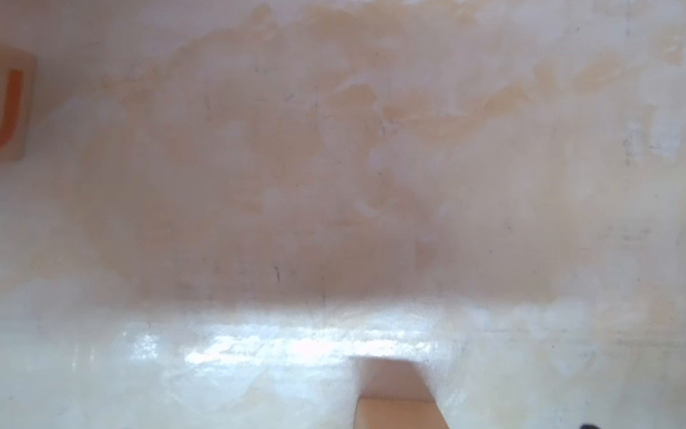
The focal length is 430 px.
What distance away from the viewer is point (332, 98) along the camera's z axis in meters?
0.13

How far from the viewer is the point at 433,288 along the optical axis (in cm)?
14.5

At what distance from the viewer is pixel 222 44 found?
0.410 feet

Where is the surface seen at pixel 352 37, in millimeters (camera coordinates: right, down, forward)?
(3, -50, 129)

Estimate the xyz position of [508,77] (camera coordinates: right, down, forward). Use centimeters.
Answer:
(5.3, -4.1, 13.6)

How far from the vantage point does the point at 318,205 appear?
13.6 cm

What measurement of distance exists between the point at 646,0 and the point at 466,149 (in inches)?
2.94

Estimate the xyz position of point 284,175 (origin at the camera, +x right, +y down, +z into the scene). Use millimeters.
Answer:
(-18, -11, 133)

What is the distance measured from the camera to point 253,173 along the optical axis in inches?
5.20

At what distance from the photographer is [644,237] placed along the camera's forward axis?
0.15m

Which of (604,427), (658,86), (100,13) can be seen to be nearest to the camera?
(100,13)

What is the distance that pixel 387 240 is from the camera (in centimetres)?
14.1

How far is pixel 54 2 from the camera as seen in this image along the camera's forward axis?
118 millimetres

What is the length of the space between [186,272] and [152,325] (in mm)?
20

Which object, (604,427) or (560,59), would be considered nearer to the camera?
(560,59)

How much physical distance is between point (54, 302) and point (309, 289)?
3.05 inches

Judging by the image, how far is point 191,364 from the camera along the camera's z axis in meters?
0.14

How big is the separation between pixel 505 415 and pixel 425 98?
0.11 meters

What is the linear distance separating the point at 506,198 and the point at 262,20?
0.09 m

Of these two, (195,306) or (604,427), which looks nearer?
(195,306)

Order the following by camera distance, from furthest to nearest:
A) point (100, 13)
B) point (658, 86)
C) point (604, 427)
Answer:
point (604, 427)
point (658, 86)
point (100, 13)

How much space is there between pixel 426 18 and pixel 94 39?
0.319 feet
